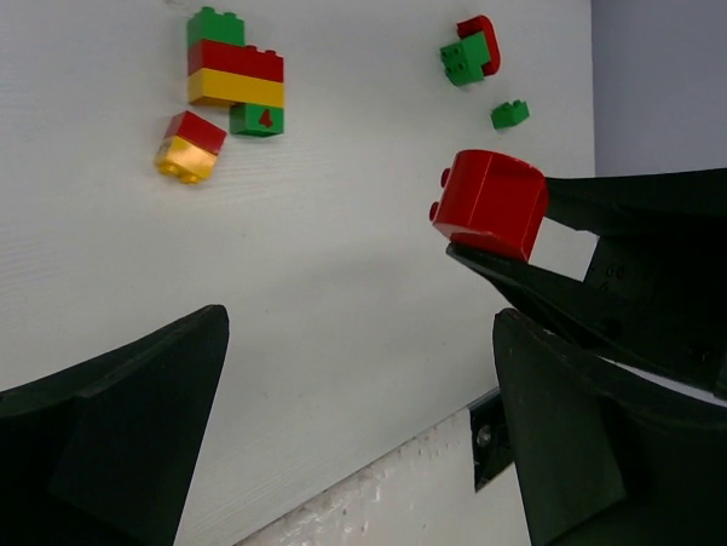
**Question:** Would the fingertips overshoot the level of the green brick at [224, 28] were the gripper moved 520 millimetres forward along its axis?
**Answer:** Yes

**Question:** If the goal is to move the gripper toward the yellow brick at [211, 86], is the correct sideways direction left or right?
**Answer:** Left

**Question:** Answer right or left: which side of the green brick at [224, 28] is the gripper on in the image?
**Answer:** Right

